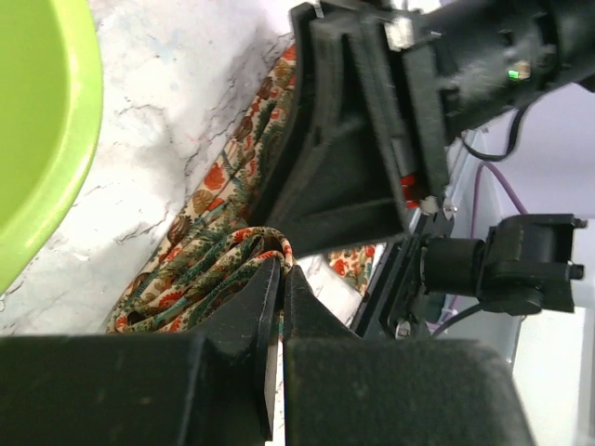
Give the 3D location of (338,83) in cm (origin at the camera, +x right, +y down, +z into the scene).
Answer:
(1.4, -5.1, 12.7)

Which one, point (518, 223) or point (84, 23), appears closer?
point (84, 23)

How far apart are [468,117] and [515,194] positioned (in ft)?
1.902

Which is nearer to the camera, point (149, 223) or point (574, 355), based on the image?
point (149, 223)

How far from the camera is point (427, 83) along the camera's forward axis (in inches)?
5.17

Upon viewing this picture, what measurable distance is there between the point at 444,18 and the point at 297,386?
163 millimetres

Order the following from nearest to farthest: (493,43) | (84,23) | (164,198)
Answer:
(84,23) < (493,43) < (164,198)

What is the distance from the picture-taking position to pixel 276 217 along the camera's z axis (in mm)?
174

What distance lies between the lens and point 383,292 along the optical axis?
0.354 meters

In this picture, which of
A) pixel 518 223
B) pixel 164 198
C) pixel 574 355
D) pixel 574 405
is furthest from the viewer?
pixel 574 355

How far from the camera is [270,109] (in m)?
0.233

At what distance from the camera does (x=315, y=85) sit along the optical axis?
0.173 meters

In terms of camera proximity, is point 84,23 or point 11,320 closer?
point 84,23

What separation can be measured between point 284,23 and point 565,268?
28.9 centimetres

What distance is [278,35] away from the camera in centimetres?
24.5

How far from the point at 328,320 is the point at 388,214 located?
95 millimetres

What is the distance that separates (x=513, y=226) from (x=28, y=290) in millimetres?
367

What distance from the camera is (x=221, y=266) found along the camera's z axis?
0.160 m

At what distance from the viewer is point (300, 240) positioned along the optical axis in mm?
183

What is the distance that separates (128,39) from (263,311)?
0.502 ft

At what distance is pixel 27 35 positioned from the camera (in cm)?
9.0

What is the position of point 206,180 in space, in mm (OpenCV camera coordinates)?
(-52, -26, 203)

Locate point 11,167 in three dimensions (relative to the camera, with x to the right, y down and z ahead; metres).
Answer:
(-0.072, -0.015, 0.089)
